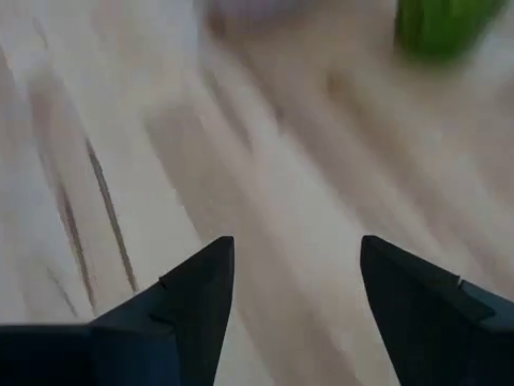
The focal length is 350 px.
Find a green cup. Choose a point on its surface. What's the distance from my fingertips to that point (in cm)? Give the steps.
Where the fingertips would meet: at (304, 254), depth ≈ 10.9 cm
Green cup: at (439, 25), depth ≈ 22.5 cm
Ahead = object depth - fingertip depth = 22.5 - 10.9 = 11.6 cm
Right of the fingertips ≈ 10.0 cm
Down from the fingertips ≈ -12.8 cm
Total distance = sqrt(ahead^2 + right^2 + down^2) = sqrt(11.6^2 + 10.0^2 + (-12.8)^2) = 20.0 cm
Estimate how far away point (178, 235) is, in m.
0.249
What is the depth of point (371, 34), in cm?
27.5
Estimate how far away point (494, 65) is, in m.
0.248
